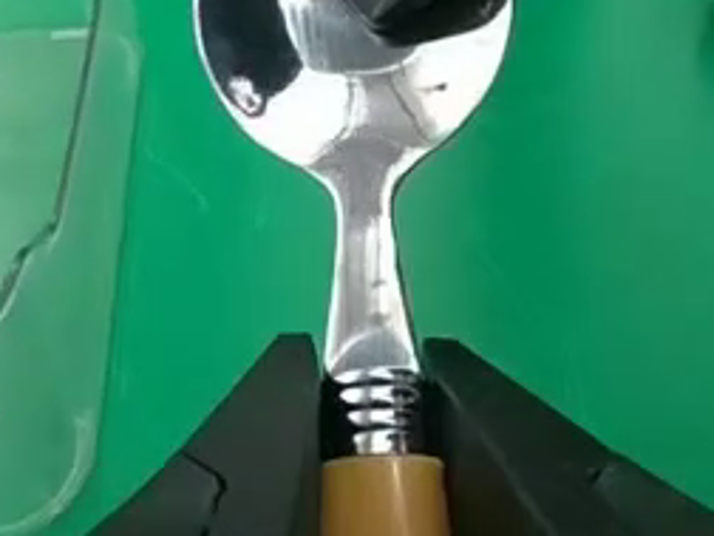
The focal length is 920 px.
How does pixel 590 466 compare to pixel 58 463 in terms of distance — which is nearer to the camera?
pixel 590 466

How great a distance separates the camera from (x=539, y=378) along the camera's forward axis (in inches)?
11.53

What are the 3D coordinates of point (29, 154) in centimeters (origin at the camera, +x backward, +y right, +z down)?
(-35.1, -12.9, -4.5)

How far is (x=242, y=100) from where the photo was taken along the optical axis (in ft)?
0.381

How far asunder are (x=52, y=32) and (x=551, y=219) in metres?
0.229

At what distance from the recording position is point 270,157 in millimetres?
349

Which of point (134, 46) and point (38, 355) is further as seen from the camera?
point (134, 46)

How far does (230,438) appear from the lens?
0.254 feet

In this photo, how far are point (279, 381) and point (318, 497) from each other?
0.014m

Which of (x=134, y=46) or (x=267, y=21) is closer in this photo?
(x=267, y=21)

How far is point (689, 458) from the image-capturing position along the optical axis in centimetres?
27.7

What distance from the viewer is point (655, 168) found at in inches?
13.48

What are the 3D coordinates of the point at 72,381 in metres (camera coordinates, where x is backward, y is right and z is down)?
(-0.293, -0.093, 0.036)

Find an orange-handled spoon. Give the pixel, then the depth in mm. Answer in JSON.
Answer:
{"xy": [307, 7], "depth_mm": 116}

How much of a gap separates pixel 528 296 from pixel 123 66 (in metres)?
0.194

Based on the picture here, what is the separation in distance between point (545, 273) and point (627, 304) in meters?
0.028

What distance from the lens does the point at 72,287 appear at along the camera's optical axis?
31.4 centimetres

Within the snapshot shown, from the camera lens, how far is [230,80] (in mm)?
116
